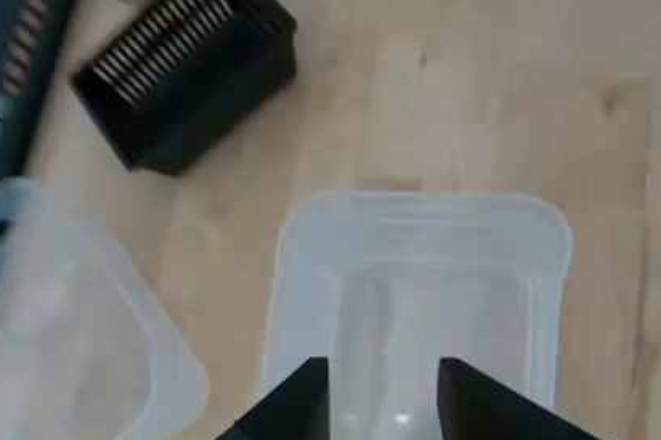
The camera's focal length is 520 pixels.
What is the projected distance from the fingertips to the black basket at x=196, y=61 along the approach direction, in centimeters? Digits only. 36.6
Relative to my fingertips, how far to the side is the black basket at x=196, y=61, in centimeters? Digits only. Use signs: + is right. -13.0
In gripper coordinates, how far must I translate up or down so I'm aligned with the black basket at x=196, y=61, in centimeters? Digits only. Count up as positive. 8.6
